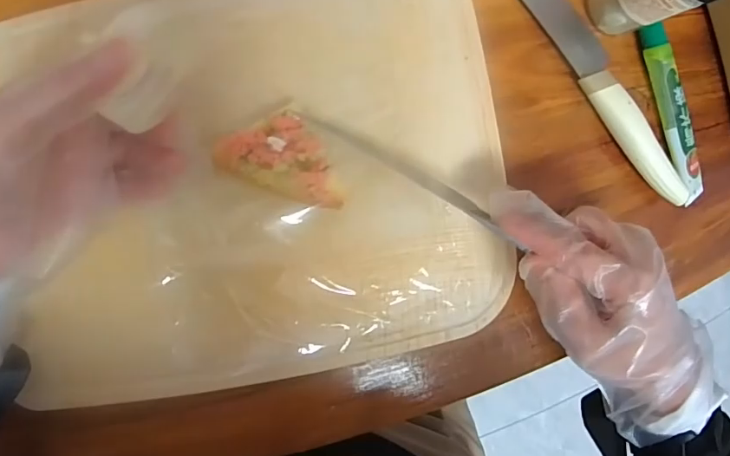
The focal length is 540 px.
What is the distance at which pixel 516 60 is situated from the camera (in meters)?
0.33

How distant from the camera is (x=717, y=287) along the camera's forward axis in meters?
1.32

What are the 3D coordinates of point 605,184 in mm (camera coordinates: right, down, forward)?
(170, -28, 350)

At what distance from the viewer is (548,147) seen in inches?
13.24

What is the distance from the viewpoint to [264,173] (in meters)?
0.28

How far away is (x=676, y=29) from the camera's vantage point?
0.36 meters

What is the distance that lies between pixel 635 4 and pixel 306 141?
22.6cm

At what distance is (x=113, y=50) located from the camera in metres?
0.18

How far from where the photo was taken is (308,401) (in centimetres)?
31.7

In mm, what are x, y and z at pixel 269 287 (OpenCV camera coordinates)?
(-53, 34, 298)

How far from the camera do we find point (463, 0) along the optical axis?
1.022 ft

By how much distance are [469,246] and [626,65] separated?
0.18m

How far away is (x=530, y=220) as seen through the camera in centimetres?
27.4

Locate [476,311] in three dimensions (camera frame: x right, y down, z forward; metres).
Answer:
(0.070, 0.052, 0.327)
